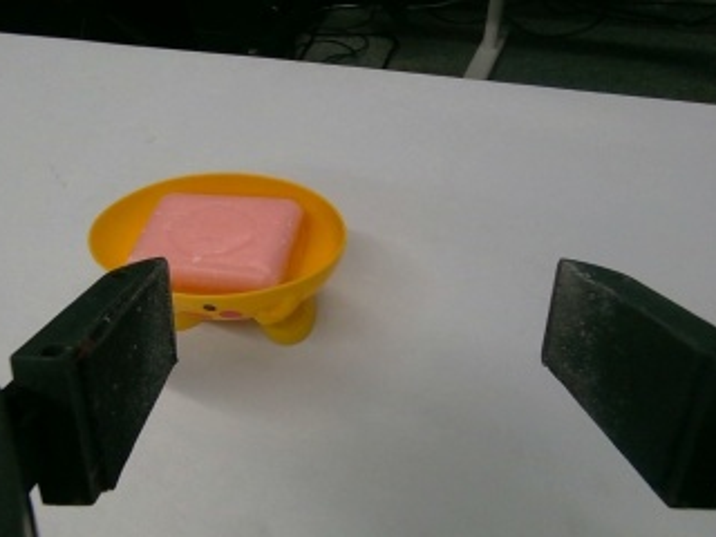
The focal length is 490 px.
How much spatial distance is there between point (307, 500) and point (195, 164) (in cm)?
23.9

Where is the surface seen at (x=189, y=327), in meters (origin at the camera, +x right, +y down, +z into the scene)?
(-0.091, 0.032, 0.255)

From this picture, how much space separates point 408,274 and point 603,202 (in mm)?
122

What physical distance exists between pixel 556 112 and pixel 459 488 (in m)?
0.258

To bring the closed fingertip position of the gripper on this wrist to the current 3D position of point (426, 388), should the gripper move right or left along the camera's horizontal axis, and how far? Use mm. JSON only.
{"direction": "right", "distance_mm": 31}

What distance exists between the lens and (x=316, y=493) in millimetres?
203

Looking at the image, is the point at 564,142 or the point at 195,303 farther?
the point at 564,142

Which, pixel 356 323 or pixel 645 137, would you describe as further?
pixel 645 137

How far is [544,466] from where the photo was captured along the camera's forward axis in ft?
0.673

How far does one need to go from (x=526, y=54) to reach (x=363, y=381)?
1.564 m

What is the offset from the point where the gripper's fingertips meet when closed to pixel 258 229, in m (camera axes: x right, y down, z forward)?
(-0.046, -0.024, 0.108)

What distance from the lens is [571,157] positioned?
1.029ft

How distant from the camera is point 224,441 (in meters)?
0.217

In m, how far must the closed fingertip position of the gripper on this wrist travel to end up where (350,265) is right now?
0.161

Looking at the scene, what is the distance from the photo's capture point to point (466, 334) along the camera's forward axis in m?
0.243

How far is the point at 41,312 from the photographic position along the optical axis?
0.267 m

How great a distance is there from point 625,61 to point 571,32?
0.696ft

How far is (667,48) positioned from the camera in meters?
1.490

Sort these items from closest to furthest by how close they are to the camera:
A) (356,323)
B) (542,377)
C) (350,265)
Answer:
(542,377) → (356,323) → (350,265)

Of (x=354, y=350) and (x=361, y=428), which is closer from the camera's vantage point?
(x=361, y=428)

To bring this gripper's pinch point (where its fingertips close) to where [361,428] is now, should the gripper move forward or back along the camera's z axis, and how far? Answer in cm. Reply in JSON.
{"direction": "forward", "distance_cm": 10.5}

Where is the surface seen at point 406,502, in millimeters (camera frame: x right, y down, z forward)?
(19, 95, 199)

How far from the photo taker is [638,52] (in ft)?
4.874

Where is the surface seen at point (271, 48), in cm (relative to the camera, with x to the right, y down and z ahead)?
(-29.3, -74.5, 162.1)

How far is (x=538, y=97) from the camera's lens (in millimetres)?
353

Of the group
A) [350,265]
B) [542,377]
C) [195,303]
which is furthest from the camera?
[350,265]

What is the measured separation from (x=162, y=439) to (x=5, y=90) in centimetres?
40.4
